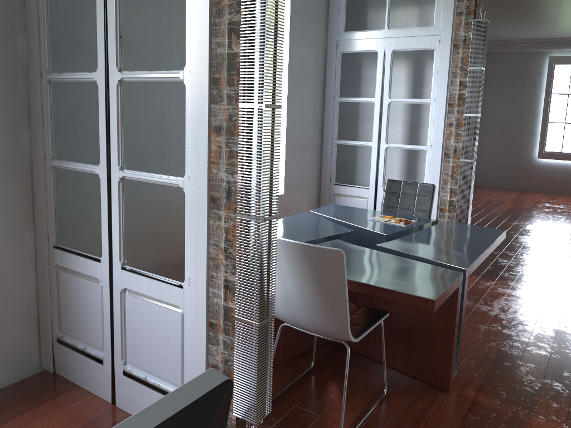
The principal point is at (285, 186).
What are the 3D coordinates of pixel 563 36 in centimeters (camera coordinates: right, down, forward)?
(518, -280, 920)

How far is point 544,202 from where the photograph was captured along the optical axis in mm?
8783

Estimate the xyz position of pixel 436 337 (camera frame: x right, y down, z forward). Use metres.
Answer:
(0.82, 0.82, 2.68)

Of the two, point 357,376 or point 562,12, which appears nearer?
point 357,376

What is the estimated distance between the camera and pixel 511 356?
10.1 feet

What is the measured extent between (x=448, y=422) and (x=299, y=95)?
10.3 feet

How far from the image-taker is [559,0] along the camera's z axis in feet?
21.0

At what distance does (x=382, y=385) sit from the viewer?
2703mm

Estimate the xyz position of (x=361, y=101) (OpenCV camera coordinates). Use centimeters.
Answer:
(75, -84, 489)

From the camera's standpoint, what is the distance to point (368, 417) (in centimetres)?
242

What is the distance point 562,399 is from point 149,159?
8.09 ft

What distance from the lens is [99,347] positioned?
2.48 m

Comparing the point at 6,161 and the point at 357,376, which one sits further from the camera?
the point at 357,376

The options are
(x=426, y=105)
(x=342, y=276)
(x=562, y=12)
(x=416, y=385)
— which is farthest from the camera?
(x=562, y=12)

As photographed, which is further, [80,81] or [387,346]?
[387,346]

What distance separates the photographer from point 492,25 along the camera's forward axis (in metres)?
8.33

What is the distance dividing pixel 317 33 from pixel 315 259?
333 centimetres

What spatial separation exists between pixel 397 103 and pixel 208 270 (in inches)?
142

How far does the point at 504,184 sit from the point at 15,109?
9.86m

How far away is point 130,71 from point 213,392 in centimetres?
190

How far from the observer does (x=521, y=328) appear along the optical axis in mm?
3503

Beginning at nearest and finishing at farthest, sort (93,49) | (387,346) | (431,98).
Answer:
(93,49) < (387,346) < (431,98)

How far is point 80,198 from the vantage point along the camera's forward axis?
244 centimetres
